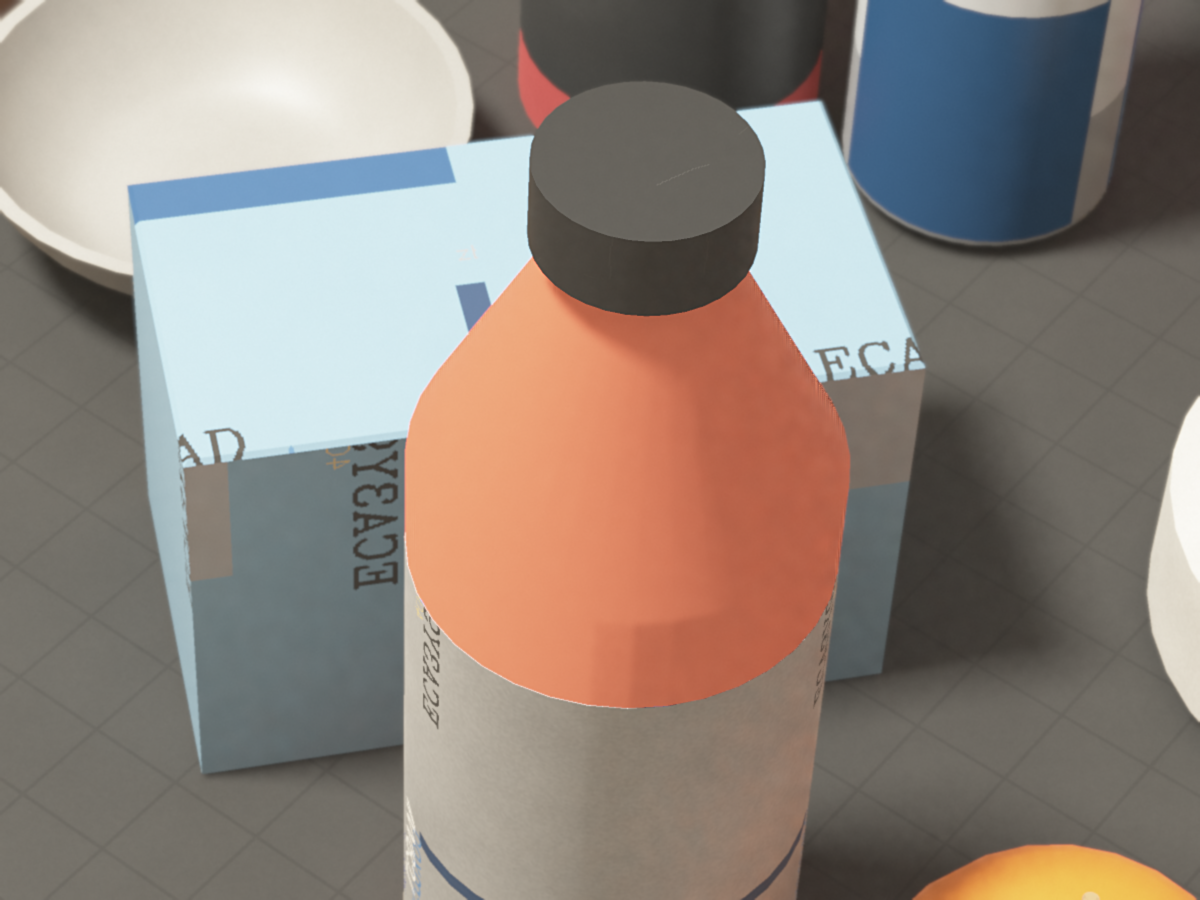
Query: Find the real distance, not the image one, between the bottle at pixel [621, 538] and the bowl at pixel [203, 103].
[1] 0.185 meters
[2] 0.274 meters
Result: 2
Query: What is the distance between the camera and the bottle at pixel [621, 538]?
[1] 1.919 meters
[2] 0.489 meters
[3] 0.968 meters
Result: 2
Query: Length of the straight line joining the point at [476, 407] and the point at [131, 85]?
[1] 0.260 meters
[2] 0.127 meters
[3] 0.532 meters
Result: 1
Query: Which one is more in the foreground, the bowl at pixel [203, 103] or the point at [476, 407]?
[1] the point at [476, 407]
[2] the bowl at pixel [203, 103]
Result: 1
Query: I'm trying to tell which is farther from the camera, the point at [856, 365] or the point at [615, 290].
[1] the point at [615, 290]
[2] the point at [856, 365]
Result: 2
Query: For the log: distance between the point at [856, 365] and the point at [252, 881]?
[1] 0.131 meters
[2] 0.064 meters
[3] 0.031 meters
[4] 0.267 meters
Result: 1
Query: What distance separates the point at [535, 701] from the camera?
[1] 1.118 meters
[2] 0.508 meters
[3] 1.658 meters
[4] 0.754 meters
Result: 2
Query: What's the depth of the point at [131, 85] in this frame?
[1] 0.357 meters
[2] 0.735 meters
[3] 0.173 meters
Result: 2
